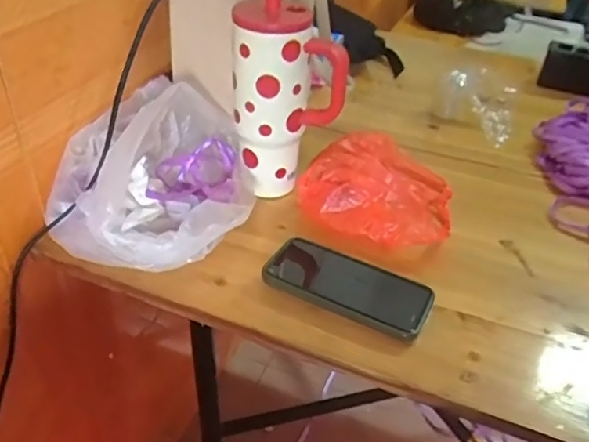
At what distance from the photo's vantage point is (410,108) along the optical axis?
874 millimetres

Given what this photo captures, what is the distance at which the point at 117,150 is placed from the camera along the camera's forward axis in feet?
1.930

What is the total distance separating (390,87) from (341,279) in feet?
1.548

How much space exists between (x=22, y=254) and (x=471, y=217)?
0.517m

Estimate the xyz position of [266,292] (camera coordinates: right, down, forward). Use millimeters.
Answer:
(-28, 72, 562)

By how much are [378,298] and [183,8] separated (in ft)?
1.395

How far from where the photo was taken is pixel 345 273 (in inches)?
23.50

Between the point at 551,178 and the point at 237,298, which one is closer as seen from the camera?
the point at 237,298

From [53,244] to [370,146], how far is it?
0.391m

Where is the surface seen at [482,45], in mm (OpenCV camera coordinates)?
(607, -567, 1799)

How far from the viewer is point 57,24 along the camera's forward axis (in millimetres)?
582

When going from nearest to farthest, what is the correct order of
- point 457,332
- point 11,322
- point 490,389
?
point 490,389, point 457,332, point 11,322

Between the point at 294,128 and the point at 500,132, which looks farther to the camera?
the point at 500,132

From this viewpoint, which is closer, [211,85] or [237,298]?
[237,298]

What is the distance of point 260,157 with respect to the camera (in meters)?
0.649

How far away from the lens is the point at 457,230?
0.653 meters

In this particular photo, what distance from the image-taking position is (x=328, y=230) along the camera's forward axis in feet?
2.063

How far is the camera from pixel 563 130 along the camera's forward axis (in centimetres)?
76.9

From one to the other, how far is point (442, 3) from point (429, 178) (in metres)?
1.607

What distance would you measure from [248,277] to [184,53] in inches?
12.75

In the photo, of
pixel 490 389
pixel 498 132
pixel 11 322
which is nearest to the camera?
pixel 490 389

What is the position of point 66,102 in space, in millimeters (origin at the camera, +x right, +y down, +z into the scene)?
(-255, -132, 623)

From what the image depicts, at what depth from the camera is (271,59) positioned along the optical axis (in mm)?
559
